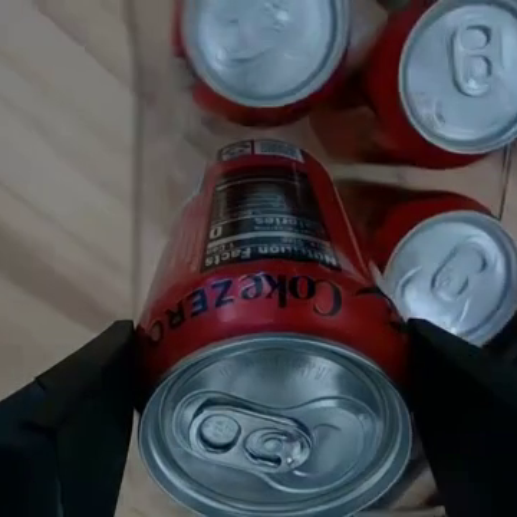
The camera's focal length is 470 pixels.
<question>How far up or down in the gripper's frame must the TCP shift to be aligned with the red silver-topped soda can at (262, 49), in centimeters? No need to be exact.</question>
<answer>up: 7 cm</answer>
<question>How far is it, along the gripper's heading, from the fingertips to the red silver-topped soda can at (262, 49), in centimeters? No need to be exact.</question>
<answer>7 cm</answer>
